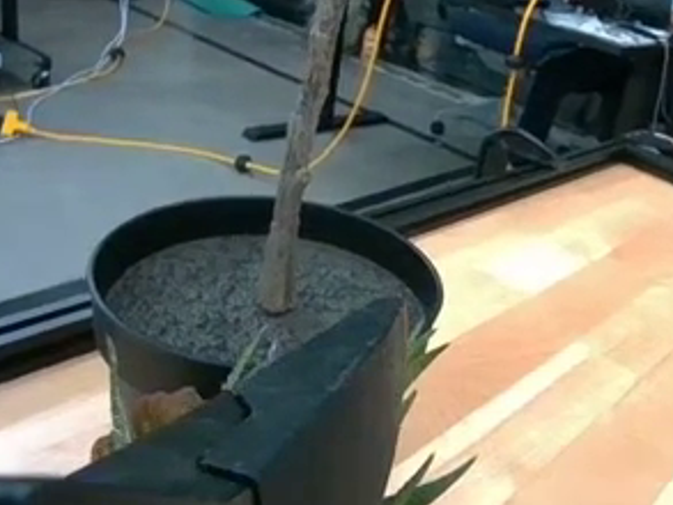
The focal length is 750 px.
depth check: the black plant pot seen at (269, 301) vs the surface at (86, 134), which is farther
My answer is the surface at (86, 134).

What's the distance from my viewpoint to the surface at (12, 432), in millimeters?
Roughly 329 millimeters.

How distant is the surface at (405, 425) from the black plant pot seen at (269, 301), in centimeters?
My estimate is 11.8 centimeters.

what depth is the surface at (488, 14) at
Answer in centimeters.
I'd estimate 198.3 centimeters.

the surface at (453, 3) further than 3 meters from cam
No.

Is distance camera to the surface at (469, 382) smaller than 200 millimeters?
No.

